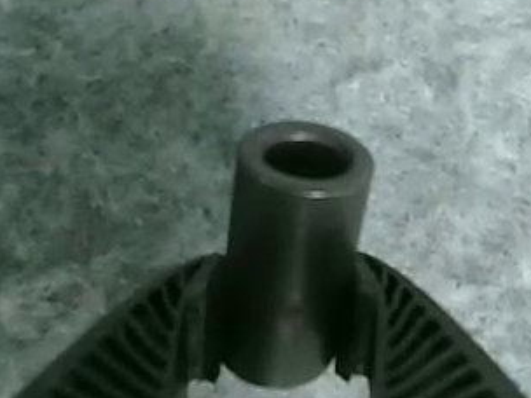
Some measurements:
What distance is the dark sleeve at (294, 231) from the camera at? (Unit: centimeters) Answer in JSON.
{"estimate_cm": 10.7}
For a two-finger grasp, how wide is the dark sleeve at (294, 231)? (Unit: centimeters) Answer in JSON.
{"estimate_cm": 1.9}
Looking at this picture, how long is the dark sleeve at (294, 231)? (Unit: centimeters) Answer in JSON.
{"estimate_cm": 4.0}
